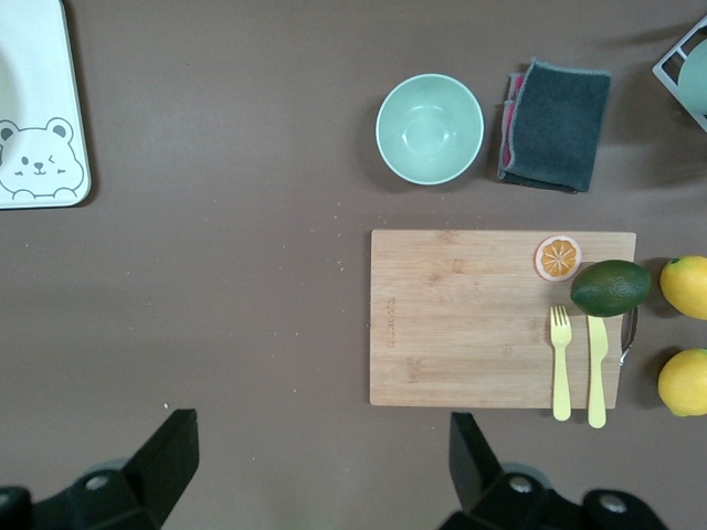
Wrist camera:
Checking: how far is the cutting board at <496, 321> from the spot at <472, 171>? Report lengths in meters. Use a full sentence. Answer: In the real scene, the cutting board at <496, 321> and the spot at <472, 171> are separated by 0.194 meters, point to point.
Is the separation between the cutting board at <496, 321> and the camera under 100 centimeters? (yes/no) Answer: yes
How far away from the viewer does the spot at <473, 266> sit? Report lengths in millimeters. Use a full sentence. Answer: Measured from the camera, the spot at <473, 266> is 539 millimeters away.
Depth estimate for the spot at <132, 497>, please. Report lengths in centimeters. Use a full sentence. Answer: From where the picture was taken, the spot at <132, 497> is about 10.6 centimeters away.
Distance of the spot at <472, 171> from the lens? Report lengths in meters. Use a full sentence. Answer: Looking through the camera, the spot at <472, 171> is about 0.533 meters away.
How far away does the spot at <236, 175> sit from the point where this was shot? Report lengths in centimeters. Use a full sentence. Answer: The estimated depth of the spot at <236, 175> from the camera is 54.7 centimeters.
